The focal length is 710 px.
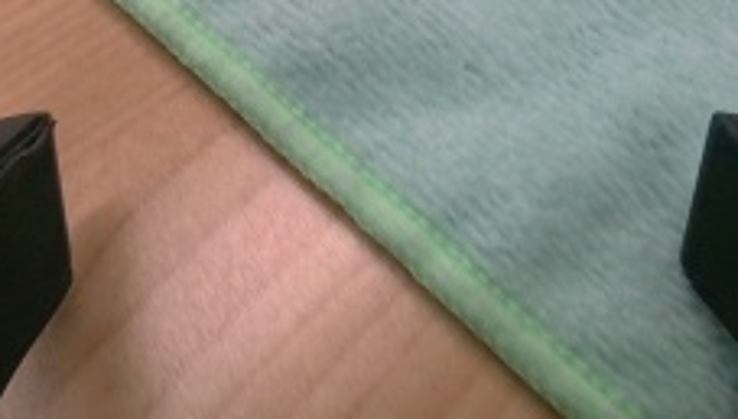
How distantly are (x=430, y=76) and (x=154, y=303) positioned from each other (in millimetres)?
57

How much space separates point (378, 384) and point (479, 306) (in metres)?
0.02

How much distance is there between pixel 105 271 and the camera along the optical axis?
0.335 feet

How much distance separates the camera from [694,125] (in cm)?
11.6

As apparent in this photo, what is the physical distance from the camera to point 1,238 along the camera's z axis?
0.07 m

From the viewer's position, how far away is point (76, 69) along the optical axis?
0.11 meters

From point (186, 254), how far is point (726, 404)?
79 mm

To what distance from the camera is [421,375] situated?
0.331ft

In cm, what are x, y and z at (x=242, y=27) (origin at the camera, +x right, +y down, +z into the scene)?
(-2.2, -3.1, 11.8)

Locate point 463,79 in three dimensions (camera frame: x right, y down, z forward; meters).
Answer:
(0.016, -0.022, 0.117)

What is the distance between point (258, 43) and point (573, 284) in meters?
0.06

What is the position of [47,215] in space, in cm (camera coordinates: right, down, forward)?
(-3.8, 0.1, 8.2)

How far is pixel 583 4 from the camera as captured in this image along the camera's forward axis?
0.12 meters

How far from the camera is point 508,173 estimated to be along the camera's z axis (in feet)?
0.37

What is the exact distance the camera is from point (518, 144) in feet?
0.37

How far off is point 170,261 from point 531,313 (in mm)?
53

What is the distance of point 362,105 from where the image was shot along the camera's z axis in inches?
4.49
